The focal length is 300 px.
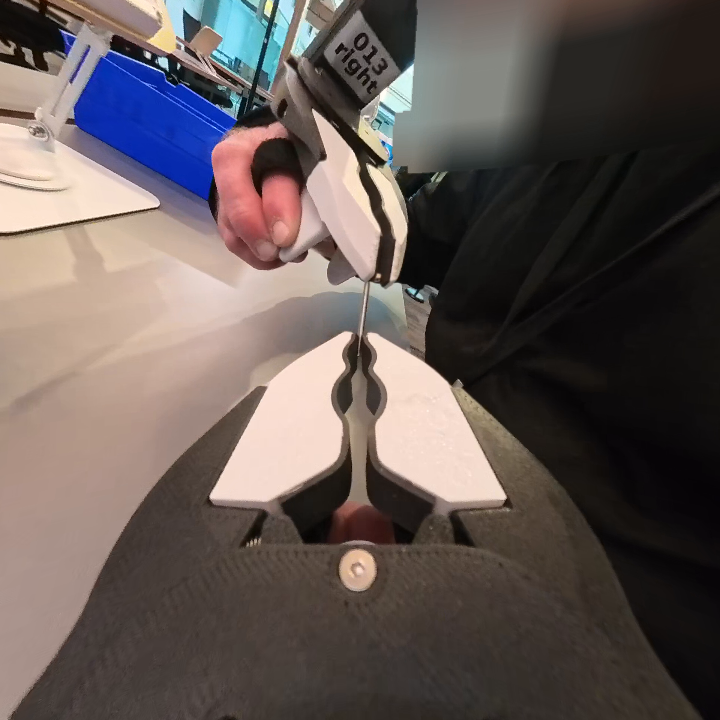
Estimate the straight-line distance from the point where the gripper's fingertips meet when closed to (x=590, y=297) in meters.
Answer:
0.179

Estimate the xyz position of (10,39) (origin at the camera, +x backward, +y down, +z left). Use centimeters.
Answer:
(-176.8, -187.5, 204.7)

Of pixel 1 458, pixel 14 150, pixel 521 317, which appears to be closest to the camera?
pixel 1 458

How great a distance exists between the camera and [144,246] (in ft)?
1.031

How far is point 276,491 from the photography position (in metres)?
0.065

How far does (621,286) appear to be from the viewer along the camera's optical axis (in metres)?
0.198

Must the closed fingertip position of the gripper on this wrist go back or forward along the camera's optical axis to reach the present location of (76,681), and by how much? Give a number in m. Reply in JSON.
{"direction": "back", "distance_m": 0.102}

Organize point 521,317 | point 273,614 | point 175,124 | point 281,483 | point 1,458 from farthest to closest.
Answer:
point 175,124
point 521,317
point 1,458
point 281,483
point 273,614

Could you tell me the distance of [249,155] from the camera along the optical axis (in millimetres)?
162

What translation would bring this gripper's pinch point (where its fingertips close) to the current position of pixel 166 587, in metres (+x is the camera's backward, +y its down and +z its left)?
(0.093, 0.048, 0.032)

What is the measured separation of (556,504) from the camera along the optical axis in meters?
0.063

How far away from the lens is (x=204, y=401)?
216 millimetres

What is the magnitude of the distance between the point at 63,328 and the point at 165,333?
5.9 centimetres

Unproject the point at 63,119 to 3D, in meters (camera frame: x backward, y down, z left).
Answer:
(-0.327, -0.261, 0.321)

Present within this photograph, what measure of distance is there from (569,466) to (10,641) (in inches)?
11.35

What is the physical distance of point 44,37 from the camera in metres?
1.860

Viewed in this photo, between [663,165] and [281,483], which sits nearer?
[281,483]

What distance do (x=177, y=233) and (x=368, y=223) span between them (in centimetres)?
33.4

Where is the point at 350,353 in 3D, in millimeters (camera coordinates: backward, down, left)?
(-116, -2, 4)

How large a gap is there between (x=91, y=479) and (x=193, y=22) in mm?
5256

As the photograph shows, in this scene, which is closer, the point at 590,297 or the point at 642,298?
the point at 642,298

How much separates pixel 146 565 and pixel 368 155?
217 mm

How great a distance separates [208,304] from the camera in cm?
29.9

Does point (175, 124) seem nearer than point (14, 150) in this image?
No

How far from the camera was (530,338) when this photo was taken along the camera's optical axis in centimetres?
23.7

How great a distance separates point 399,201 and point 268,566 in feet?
0.650

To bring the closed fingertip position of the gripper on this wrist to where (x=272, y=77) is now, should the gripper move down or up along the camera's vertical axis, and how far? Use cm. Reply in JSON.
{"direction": "up", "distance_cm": 453.2}
